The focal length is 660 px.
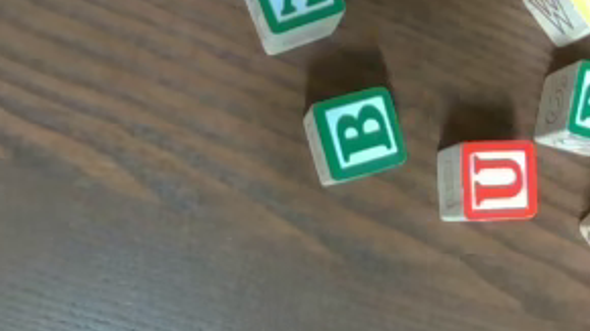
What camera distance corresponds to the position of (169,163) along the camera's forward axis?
27.0 centimetres

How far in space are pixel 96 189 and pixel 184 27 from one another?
74mm

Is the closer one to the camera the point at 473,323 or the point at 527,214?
the point at 527,214

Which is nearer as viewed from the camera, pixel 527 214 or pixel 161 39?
pixel 527 214

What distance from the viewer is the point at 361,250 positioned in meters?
0.274

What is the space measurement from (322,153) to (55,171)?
105 millimetres

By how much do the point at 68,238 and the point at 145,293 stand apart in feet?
0.121

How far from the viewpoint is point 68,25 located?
0.889ft

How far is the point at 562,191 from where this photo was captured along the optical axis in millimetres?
284

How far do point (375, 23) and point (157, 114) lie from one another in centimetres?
9.8

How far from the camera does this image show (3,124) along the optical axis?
10.43 inches

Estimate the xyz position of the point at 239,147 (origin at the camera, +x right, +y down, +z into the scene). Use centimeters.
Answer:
(-2.2, -0.7, 27.3)

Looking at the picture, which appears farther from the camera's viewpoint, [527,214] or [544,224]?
[544,224]

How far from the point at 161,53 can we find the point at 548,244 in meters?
0.182

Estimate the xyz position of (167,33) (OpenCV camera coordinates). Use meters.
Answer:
(-0.050, -0.052, 0.274)

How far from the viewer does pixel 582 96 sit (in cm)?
25.7

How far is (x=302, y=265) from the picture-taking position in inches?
10.66

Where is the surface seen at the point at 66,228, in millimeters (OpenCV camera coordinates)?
(-89, 25, 264)

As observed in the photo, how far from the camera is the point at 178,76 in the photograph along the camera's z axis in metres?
0.273

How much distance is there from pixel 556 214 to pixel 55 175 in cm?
20.9

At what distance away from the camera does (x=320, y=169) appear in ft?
0.874
